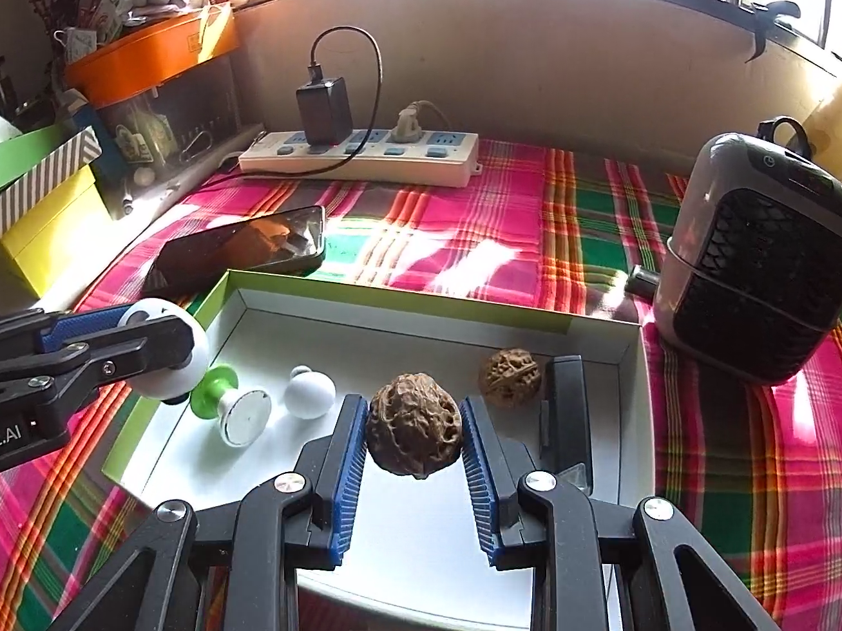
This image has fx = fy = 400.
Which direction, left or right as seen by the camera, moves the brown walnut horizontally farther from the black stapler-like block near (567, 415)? left
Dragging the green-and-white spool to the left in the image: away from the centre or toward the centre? away from the centre
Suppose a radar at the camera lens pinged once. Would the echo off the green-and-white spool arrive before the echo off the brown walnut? no
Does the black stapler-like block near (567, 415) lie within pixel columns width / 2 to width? yes
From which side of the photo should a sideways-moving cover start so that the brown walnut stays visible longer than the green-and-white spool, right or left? left
